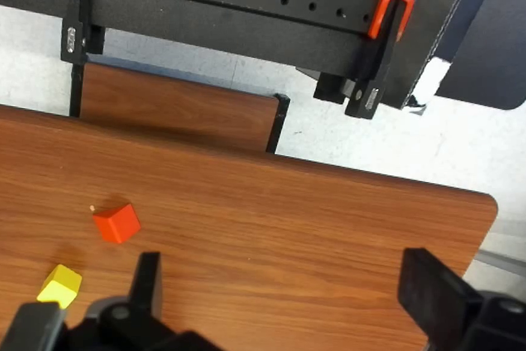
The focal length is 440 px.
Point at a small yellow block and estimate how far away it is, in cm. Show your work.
Pixel: (59, 291)
Edge pixels: (45, 280), (76, 295)
Size in the image = sqrt((76 - 45)^2 + (295 - 280)^2) = 34 px
True size: about 3.3 cm
Distance = focal length * true size / size in the image = 440 * 3.3 / 34 = 42.7 cm
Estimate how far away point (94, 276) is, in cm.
45.8
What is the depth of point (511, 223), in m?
1.33
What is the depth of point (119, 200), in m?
0.41
